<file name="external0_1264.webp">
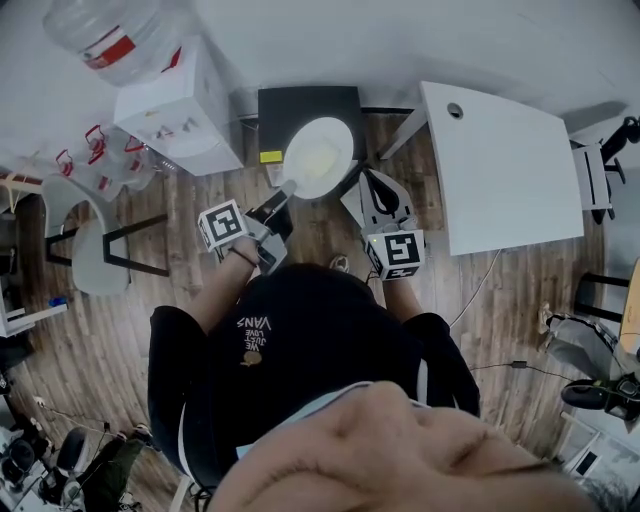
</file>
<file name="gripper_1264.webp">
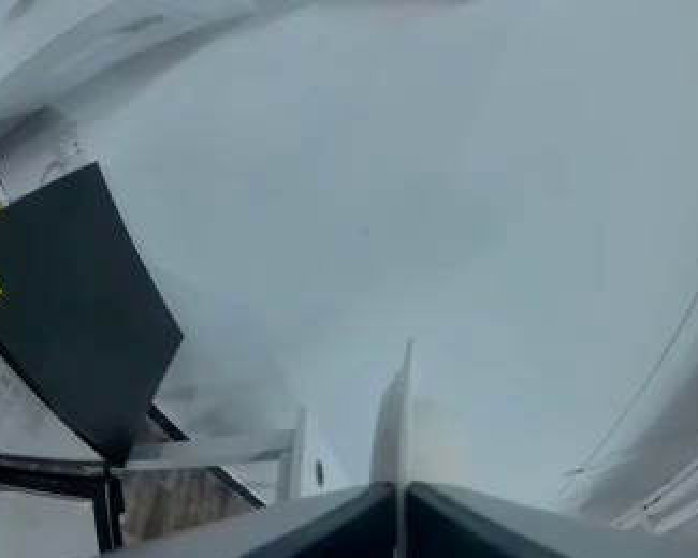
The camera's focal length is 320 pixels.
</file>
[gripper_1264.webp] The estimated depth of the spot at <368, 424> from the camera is 114.9 cm.
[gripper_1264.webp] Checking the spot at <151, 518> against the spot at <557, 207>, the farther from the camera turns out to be the spot at <151, 518>.
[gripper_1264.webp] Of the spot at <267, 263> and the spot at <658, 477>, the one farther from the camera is the spot at <658, 477>.
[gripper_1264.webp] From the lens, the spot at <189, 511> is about 120.5 cm away.
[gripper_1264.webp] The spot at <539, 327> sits 88.6 cm from the camera.
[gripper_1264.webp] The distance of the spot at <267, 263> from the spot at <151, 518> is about 114.5 cm.
